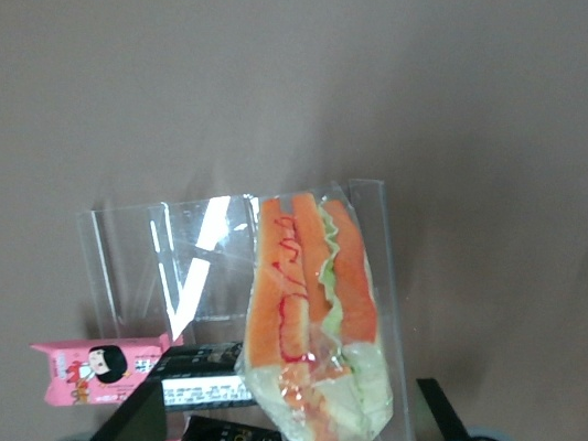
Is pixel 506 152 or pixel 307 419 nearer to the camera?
pixel 307 419

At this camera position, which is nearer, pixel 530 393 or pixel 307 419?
pixel 307 419

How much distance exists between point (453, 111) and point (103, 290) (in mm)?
362

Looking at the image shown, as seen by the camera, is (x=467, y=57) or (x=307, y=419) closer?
(x=307, y=419)

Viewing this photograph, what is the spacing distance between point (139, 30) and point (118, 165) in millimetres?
119

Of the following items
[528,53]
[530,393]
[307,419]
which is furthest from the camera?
[530,393]

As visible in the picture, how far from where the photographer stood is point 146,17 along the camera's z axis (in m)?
0.379

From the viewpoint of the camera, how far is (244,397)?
261 millimetres

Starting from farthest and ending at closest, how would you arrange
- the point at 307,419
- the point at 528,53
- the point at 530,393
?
the point at 530,393
the point at 528,53
the point at 307,419

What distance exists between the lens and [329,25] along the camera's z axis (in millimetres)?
372

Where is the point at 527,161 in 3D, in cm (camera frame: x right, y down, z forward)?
(21.3, -5.4, 37.5)

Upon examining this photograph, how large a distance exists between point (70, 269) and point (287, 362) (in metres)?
0.333

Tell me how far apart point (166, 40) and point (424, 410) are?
0.367 m

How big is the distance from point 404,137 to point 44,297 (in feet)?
1.199

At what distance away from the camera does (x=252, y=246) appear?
39.5cm

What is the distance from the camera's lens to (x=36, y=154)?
39.6cm

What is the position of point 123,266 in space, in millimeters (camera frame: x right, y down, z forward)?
(-158, 43, 403)

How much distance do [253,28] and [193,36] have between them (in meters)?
0.052

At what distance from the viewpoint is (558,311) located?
387 millimetres

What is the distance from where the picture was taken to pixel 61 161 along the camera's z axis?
15.58 inches

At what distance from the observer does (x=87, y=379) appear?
345mm

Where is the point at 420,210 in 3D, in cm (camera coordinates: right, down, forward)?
(11.7, -0.9, 38.4)

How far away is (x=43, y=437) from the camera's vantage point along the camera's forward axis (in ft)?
1.394
